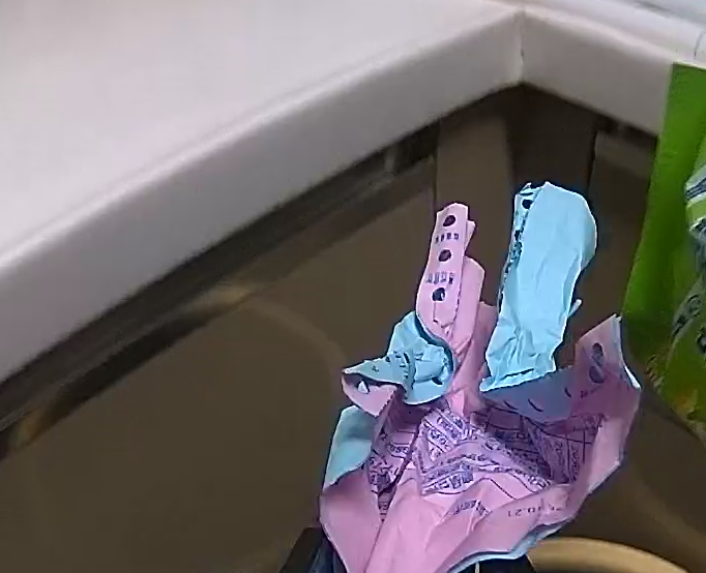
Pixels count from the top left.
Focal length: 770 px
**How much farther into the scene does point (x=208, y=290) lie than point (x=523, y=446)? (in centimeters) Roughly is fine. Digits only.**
16

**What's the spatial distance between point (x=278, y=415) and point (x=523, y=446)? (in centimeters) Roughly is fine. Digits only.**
24

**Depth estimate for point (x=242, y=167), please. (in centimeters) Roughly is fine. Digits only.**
27

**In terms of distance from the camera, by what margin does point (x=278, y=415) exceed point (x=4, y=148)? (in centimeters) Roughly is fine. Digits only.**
9

